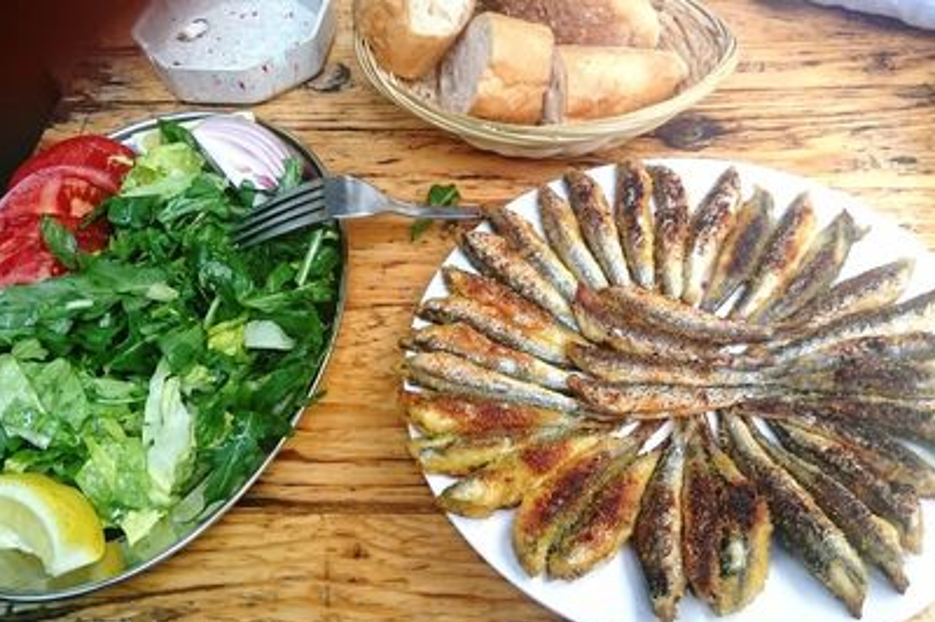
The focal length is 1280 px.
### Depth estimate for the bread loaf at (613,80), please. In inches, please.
29.6 in from the camera.

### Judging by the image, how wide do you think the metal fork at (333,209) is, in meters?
I'd put it at 0.025 m.

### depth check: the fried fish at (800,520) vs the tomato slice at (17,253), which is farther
The more distant is the tomato slice.

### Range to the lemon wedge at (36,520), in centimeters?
Depth: 59.7 cm.

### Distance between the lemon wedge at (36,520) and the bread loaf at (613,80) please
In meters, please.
Best guess: 0.397 m.

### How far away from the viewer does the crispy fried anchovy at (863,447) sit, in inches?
Around 24.0 in.

